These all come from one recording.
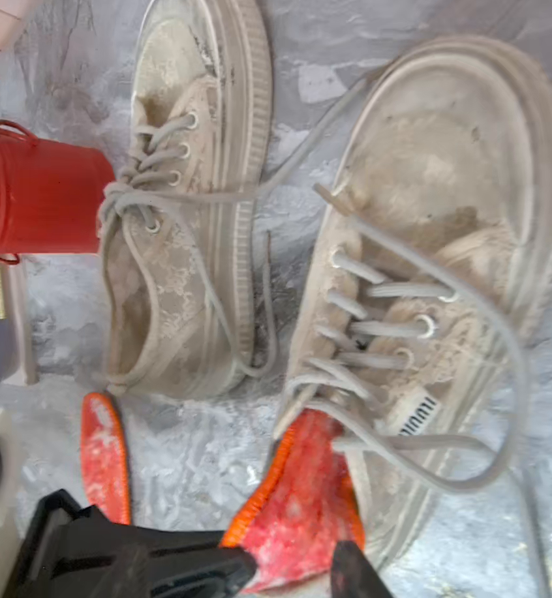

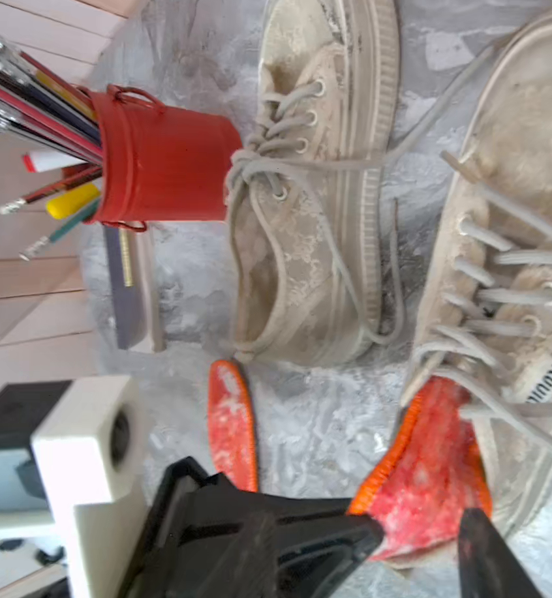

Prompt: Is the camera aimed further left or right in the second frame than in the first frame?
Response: left

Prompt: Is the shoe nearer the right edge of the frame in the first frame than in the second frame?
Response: no

